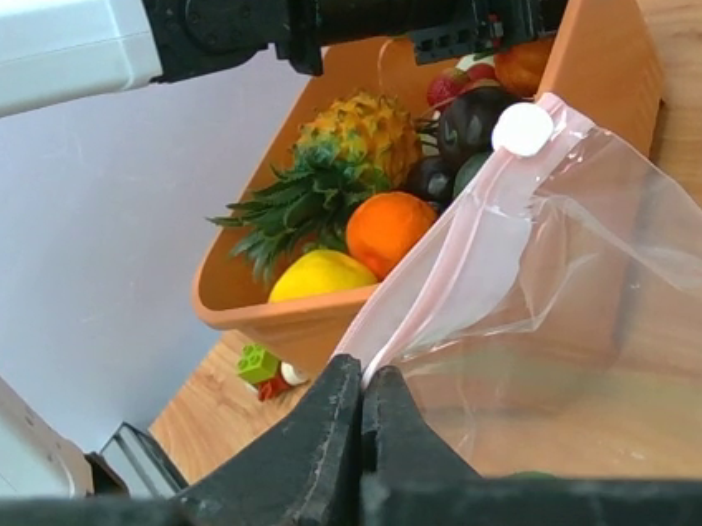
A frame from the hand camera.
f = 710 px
- more distant of the point at (568, 199) / the point at (350, 442): point at (568, 199)
- the point at (181, 71) to the point at (350, 442) dist (m): 0.325
- the point at (576, 217) z distance from camera (m): 0.181
- the point at (72, 53) observed depth (m): 0.368
- the point at (181, 71) or the point at (33, 389) in front: point at (181, 71)
- the point at (38, 129) ↔ the point at (568, 199) distance (m): 0.671
